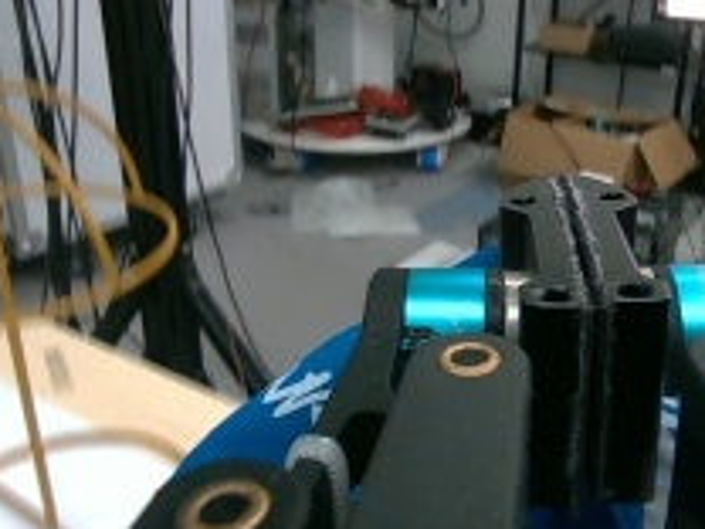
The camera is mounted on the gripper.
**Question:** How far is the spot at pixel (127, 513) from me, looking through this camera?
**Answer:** About 47.3 cm.

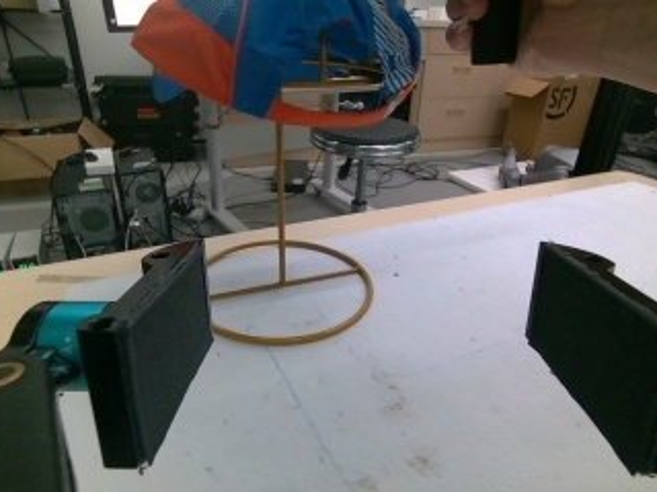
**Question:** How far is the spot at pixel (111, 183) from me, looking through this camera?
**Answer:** About 142.0 cm.

